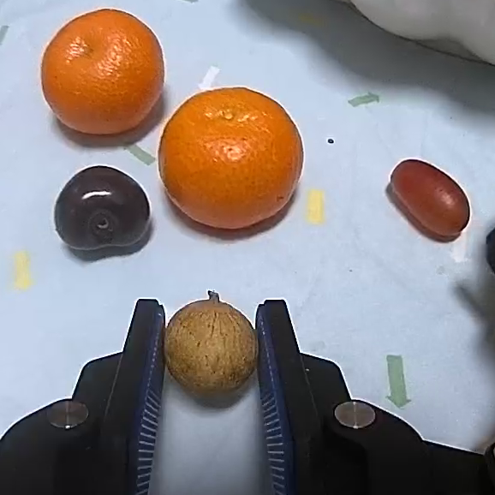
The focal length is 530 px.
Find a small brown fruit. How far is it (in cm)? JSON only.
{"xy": [210, 348], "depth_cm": 11.0}
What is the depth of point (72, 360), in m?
0.14
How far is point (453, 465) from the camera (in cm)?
6.9
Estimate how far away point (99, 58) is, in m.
0.18
